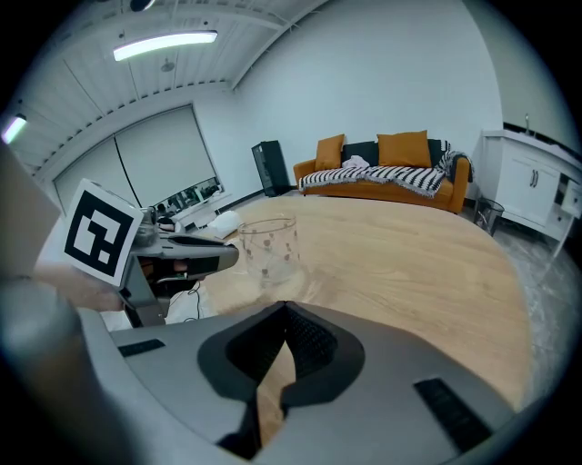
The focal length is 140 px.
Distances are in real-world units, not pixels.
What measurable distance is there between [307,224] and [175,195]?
10.450 feet

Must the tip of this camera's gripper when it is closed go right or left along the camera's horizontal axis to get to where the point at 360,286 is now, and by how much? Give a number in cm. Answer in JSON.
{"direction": "right", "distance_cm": 11.4}

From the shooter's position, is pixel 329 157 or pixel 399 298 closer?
pixel 399 298

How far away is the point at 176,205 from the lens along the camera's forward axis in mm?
2418

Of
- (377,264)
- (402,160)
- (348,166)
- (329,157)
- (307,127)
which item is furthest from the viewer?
(307,127)

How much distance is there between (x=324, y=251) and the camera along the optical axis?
26.8 cm

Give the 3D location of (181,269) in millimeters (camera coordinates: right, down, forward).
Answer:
(-112, 36, 123)

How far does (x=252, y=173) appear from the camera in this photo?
3.058 m

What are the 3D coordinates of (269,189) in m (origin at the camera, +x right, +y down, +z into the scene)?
(-0.341, -0.925, 2.659)

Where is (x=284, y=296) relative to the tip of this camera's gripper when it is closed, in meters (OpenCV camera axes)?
(0.003, 0.042, 0.097)

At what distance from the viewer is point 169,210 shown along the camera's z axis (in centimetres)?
234.9

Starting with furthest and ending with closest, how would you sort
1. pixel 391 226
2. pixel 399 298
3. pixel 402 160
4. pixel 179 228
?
pixel 179 228
pixel 402 160
pixel 391 226
pixel 399 298

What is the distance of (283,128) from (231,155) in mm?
1302

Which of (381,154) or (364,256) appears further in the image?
(381,154)

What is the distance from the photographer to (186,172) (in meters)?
2.354

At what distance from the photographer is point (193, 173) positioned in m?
2.445

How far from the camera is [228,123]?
234.7 centimetres

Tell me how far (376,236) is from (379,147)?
1.494m

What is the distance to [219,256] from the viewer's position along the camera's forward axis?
0.155 meters

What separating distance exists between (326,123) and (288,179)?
1301 mm

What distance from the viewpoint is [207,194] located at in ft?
8.970

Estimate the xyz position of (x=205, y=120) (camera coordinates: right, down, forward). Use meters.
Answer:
(-1.642, -2.353, 2.072)

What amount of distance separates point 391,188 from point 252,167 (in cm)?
293.4

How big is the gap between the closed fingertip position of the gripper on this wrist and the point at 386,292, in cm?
15.5

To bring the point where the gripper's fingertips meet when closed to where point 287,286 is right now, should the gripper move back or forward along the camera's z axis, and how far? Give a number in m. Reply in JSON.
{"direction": "forward", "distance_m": 0.112}

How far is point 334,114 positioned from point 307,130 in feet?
1.597
